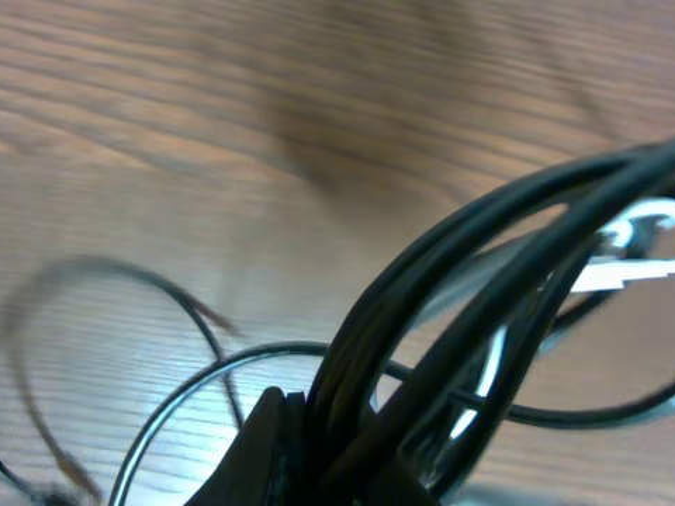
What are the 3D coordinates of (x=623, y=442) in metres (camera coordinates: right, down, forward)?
(0.180, 0.119, 0.294)

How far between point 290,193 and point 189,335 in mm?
98

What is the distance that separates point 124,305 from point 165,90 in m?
0.12

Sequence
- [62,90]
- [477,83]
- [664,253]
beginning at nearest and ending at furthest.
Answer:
[62,90] → [477,83] → [664,253]

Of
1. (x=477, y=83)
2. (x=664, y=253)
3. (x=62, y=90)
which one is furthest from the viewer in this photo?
(x=664, y=253)

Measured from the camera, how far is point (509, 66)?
0.28m

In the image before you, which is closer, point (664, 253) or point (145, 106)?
point (145, 106)

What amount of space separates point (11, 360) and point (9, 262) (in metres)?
0.05

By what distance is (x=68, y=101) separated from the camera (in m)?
0.24

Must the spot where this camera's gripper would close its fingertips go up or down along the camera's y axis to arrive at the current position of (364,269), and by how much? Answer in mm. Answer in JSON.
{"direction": "up", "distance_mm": 24}

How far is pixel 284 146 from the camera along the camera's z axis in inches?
10.26

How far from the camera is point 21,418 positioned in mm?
239

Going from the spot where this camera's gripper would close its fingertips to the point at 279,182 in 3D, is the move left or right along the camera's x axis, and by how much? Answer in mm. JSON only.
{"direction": "left", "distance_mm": 28}

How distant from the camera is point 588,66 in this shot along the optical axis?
11.41 inches

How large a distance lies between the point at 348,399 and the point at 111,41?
0.25 m

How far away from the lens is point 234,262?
25.6cm

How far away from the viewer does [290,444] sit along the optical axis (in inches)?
2.96

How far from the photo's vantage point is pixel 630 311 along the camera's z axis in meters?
0.29

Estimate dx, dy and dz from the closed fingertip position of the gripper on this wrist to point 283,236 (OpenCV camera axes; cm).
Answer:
(-2.6, -4.3, 16.6)

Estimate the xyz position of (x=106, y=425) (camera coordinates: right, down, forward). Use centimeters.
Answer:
(-12.8, 9.6, 24.6)

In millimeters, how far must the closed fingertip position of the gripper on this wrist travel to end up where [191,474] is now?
198

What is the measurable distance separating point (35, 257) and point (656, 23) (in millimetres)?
399

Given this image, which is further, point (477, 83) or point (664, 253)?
point (664, 253)

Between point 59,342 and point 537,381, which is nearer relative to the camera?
point 59,342

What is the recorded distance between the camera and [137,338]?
0.815ft

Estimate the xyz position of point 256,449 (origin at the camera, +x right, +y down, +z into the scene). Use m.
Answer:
(-0.012, 0.029, 0.067)

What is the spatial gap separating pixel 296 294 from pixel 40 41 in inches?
7.79
